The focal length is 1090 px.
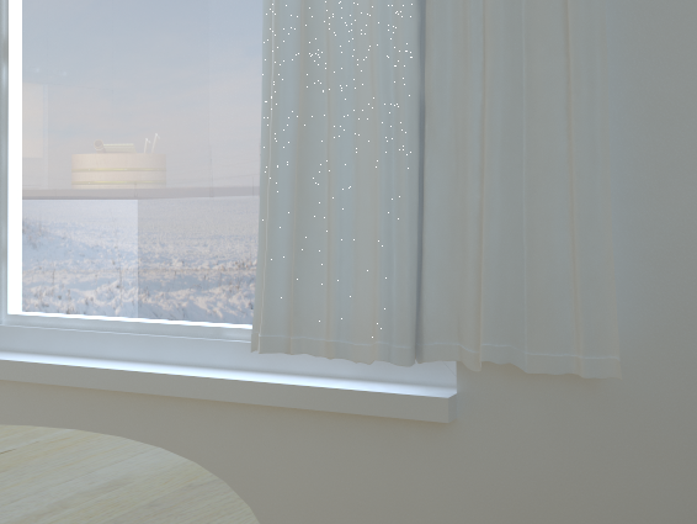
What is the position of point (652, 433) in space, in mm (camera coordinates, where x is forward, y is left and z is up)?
(2083, -561, -312)

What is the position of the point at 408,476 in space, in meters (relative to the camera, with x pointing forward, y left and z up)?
(2.30, -0.12, -0.43)

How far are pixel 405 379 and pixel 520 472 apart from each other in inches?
12.2

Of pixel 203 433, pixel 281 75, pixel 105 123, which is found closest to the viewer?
pixel 281 75

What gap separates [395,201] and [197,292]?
677 millimetres

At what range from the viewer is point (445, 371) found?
2.32 meters

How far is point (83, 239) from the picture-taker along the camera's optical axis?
9.01 ft

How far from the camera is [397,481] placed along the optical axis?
231cm

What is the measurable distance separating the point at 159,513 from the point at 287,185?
1483 mm

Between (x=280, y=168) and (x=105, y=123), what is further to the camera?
(x=105, y=123)

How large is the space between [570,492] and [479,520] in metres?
0.20

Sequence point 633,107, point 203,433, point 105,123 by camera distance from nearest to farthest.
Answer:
point 633,107, point 203,433, point 105,123

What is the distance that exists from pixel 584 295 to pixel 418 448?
0.50 meters

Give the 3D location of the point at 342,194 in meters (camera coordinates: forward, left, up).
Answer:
(2.19, 0.01, 0.14)

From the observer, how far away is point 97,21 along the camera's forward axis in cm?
269

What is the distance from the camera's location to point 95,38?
2.69m

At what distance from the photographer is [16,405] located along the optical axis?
2752 millimetres

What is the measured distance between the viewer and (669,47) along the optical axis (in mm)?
2009

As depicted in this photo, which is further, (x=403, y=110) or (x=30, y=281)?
(x=30, y=281)

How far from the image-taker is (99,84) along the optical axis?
2.70 m

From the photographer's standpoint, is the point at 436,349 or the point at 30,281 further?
the point at 30,281

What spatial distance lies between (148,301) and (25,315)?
0.38 metres

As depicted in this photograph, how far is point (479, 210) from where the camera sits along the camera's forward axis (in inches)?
82.6
